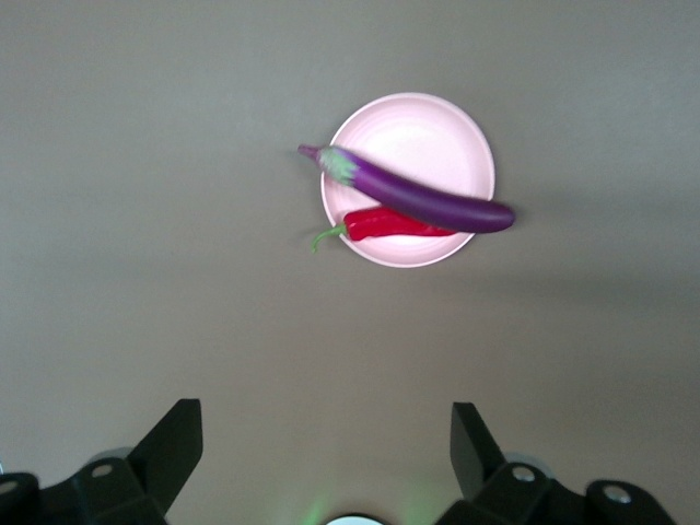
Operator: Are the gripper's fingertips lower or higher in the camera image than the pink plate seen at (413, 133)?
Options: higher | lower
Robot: lower
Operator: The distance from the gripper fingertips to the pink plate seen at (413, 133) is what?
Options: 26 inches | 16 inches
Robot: 16 inches
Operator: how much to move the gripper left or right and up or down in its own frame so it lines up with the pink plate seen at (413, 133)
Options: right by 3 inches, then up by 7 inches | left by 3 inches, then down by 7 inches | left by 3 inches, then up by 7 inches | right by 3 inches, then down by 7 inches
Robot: right by 3 inches, then up by 7 inches
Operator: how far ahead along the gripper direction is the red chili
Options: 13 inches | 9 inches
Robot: 13 inches
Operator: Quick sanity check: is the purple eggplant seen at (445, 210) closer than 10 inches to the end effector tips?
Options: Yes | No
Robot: No
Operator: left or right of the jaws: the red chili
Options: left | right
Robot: right
